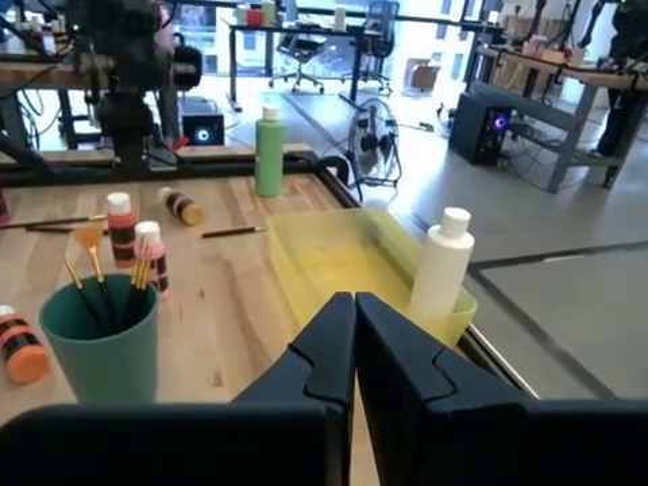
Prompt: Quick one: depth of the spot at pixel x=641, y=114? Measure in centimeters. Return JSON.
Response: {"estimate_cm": 313}

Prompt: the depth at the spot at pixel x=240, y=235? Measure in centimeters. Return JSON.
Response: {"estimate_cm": 69}

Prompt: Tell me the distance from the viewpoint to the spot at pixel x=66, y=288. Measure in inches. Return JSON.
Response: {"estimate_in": 14}

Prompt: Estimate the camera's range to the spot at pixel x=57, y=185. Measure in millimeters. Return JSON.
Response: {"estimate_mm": 775}

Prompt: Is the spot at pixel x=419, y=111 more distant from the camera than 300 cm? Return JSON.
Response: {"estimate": true}

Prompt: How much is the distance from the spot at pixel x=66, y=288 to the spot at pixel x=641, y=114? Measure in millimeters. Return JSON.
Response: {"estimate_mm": 3855}

